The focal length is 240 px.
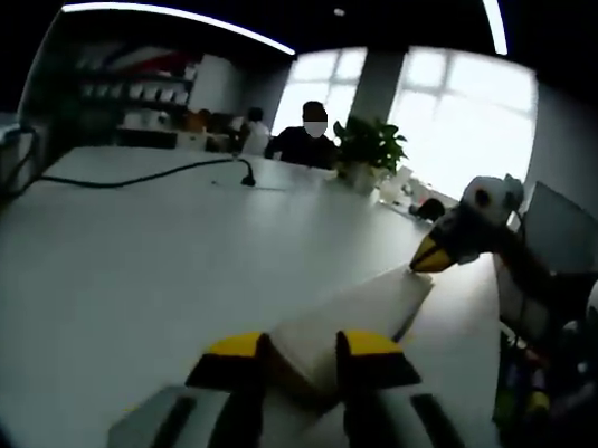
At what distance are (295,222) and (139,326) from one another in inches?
12.31

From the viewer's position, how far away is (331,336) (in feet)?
0.426

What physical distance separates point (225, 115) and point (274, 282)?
342.8 cm

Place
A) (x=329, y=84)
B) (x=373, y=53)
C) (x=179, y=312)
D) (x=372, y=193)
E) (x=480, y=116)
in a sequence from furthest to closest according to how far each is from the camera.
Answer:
1. (x=329, y=84)
2. (x=373, y=53)
3. (x=480, y=116)
4. (x=372, y=193)
5. (x=179, y=312)

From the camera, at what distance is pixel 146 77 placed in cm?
313.9

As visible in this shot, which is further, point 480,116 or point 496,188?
point 480,116

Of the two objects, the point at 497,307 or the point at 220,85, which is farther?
the point at 220,85

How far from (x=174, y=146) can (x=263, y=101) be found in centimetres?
267.3

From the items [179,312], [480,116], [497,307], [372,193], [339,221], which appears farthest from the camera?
[480,116]

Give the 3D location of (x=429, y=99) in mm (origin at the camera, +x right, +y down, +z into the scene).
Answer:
(1568, -1516, 2223)

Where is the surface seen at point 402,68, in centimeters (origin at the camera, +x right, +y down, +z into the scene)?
(134.3, -205.1, 235.4)

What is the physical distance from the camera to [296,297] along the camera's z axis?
0.686ft

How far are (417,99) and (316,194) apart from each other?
2592 millimetres

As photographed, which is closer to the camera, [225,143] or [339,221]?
[339,221]

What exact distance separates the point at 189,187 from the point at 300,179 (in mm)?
523

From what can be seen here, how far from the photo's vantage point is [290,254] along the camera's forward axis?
11.36 inches

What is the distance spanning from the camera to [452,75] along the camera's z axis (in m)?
1.955

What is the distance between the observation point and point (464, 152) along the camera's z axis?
80.18 inches

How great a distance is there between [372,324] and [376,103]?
3.187 meters

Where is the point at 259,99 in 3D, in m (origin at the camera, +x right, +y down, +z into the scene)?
(-0.836, -2.619, 4.413)

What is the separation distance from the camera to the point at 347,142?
3.458ft

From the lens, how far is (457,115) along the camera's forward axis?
2022mm

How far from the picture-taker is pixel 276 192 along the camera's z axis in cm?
58.7
